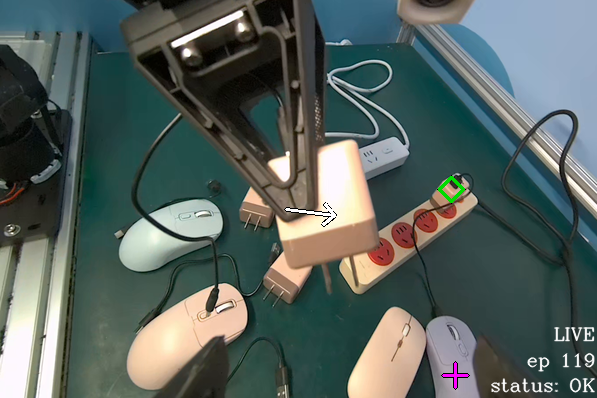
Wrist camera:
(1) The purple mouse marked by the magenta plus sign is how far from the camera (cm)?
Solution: 32.9
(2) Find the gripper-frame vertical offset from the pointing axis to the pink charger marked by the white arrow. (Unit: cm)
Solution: 2.1 up
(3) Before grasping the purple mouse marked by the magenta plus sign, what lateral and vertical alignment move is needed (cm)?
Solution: 12.2 to the right, then 22.8 down
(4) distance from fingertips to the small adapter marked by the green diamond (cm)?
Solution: 38.9
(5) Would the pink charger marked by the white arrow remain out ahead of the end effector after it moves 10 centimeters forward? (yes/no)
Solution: No
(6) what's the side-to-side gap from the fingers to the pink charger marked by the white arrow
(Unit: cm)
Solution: 0.5 to the left
